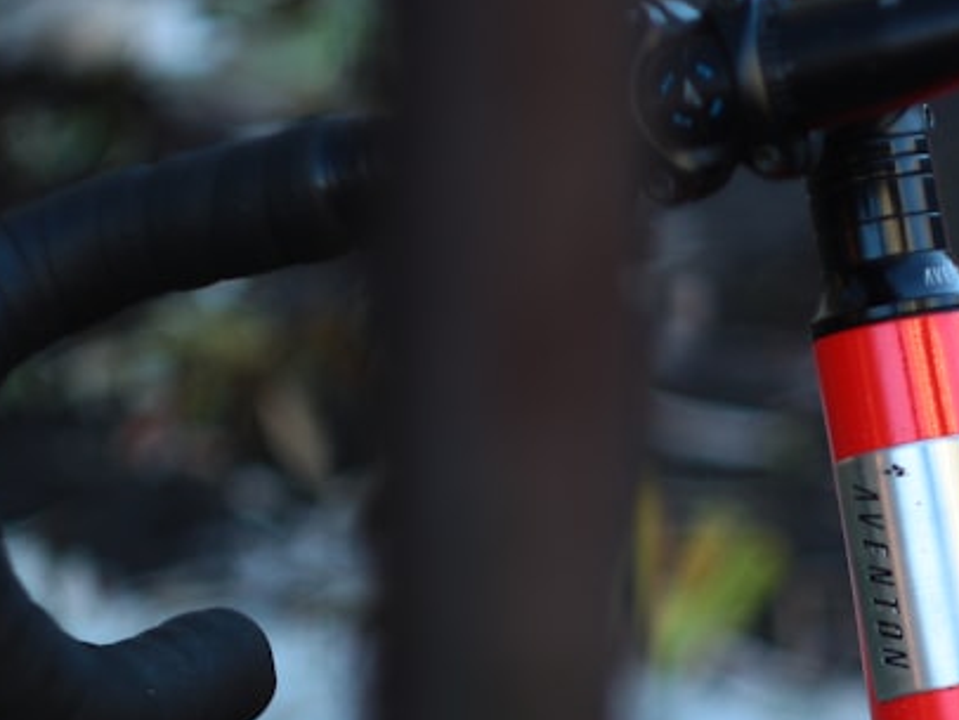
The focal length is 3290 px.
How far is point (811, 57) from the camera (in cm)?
80.0
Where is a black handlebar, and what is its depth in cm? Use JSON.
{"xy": [695, 135], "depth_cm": 80.7}
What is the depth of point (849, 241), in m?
0.849
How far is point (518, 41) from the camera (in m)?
0.516
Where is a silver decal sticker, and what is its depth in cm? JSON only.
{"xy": [922, 567], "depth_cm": 84.5}
